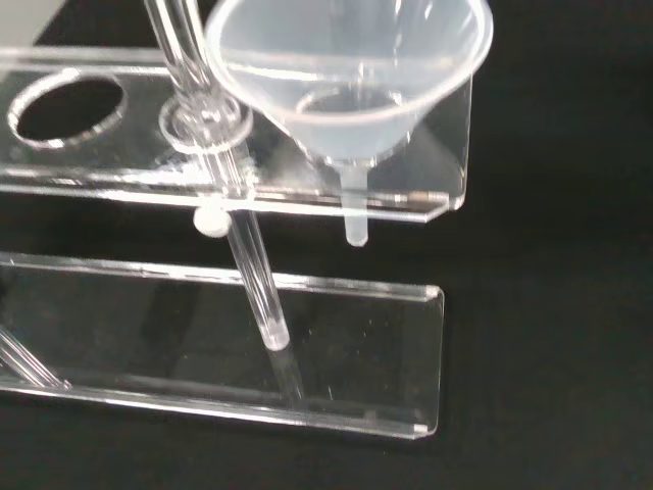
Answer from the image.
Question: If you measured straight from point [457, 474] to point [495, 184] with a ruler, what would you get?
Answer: My estimate is 21.2 cm.

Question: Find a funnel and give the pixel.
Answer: [352, 77]

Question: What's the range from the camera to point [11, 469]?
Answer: 34.9 cm.

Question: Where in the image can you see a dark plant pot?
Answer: There isn't a dark plant pot in this view.

